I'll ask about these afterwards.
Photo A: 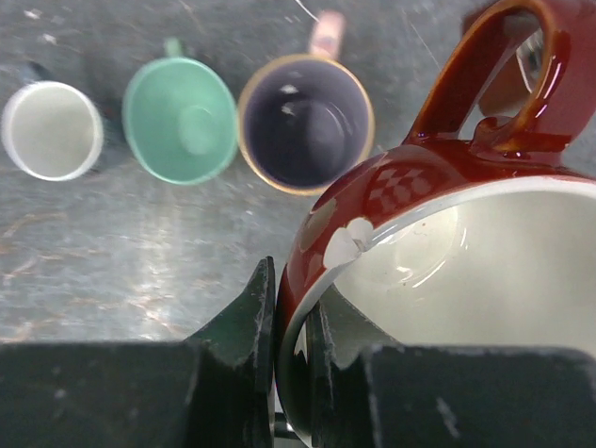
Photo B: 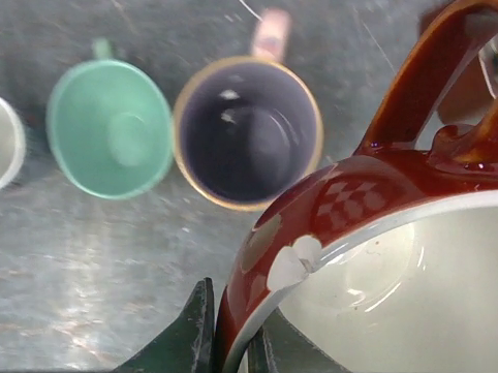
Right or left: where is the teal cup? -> Left
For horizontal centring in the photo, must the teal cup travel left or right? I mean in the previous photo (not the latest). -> Right
